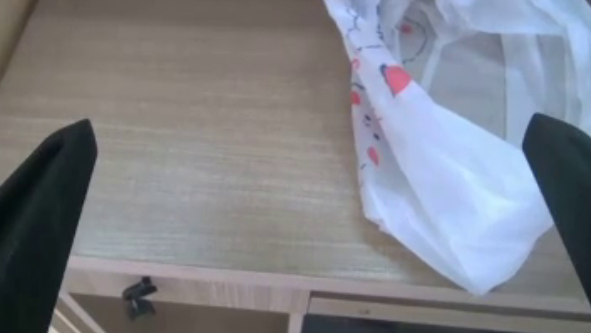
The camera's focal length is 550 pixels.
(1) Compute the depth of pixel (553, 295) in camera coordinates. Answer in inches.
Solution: about 17.6 inches
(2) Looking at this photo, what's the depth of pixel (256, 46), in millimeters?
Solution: about 573 millimeters
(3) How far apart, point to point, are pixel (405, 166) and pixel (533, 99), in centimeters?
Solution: about 18.5 centimeters
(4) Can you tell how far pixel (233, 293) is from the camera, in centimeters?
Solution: about 52.7 centimeters
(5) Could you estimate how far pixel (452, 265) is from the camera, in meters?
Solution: about 0.417 meters
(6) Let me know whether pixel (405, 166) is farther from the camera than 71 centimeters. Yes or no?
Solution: no
